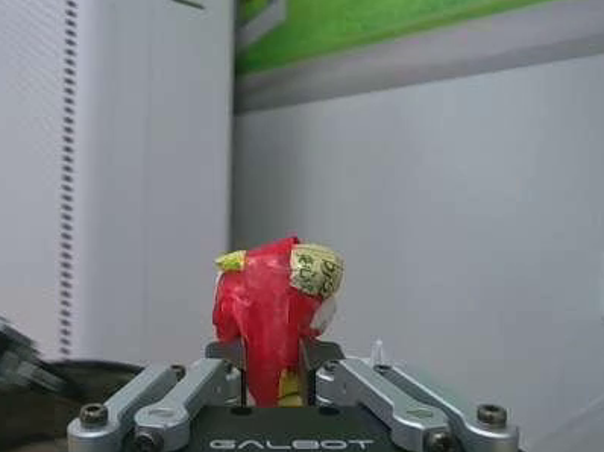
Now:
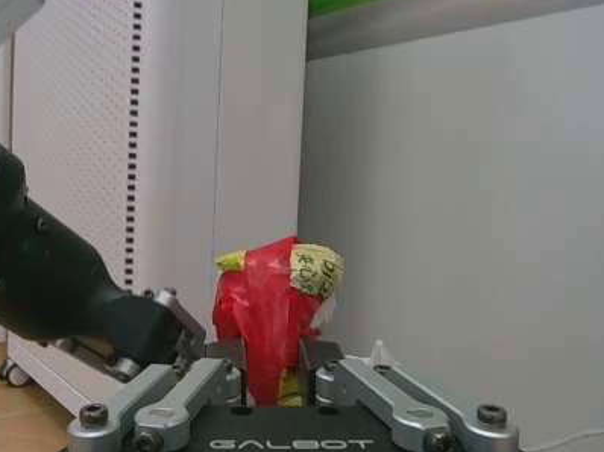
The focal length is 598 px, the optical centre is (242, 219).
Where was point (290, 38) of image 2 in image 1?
[215, 103]
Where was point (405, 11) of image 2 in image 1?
[326, 72]
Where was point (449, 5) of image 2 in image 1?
[362, 68]
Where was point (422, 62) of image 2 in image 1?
[341, 119]
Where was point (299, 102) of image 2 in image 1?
[226, 160]
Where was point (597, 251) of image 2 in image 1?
[489, 292]
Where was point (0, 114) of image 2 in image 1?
out of view
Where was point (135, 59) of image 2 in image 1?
[68, 130]
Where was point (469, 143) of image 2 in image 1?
[382, 193]
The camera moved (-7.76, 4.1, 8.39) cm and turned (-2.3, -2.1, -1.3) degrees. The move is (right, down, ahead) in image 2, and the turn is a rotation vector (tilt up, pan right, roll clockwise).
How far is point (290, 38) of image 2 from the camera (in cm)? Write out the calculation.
Same point in image 1: (215, 103)
Lens distortion: small
With the camera's turn undone = (215, 103) rotated by (2.3, 2.1, 1.3) degrees = (240, 78)
Shift in x = 240 - 290 = -50 px
Pixels from centre = 240 - 242 = -2 px
Depth = (focal length · move right - pixels from centre · move ahead) / shift = (598 · (-7.76) - (-2) · 8.39) / (-50) = (-4640.48 - (-16.78)) / (-50) = -4623.7 / (-50) = 92.5 cm
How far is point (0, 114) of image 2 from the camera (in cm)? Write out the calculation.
Same point in image 1: out of view, so can't triangulate
Depth by eye ≈ 122.0 cm
